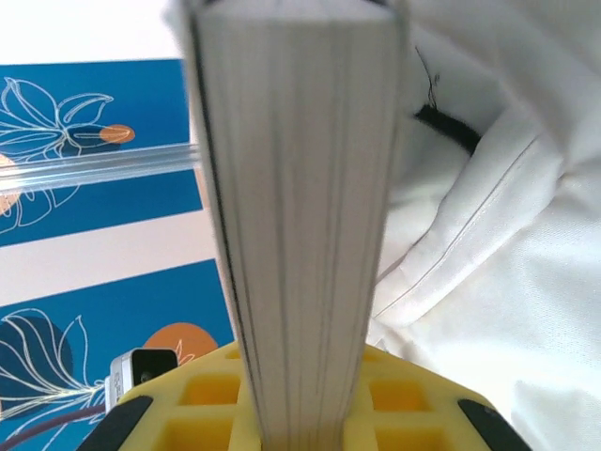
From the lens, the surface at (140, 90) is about 59.2 cm away.
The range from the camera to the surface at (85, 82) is 54.4 cm.
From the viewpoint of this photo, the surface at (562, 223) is 15.4 cm away.
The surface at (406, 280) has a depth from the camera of 26.0 cm.
